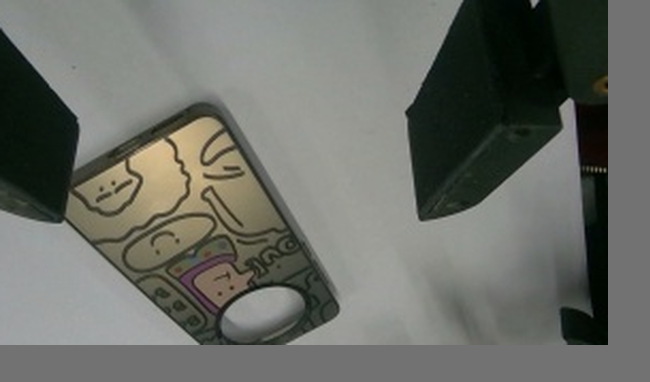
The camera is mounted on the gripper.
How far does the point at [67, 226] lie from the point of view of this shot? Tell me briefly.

Around 19.4 cm.

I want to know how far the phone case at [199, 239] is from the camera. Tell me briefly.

About 21.1 cm from the camera.

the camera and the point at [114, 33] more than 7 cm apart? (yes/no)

Yes

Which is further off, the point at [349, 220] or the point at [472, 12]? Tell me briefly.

The point at [349, 220] is further.

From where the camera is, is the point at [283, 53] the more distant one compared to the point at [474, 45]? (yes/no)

Yes

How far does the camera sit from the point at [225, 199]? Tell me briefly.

Roughly 20.4 cm from the viewpoint.

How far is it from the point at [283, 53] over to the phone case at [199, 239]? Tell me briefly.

About 9.2 cm.

